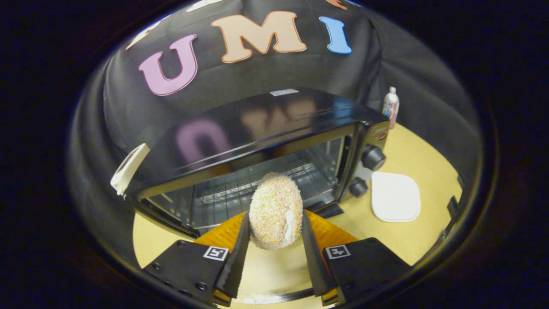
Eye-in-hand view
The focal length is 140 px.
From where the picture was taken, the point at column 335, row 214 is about 8.5 inches away.
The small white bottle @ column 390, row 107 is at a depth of 14.2 inches.
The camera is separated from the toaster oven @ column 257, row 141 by 4.4 inches.
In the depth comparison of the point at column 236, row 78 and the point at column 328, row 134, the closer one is the point at column 328, row 134.
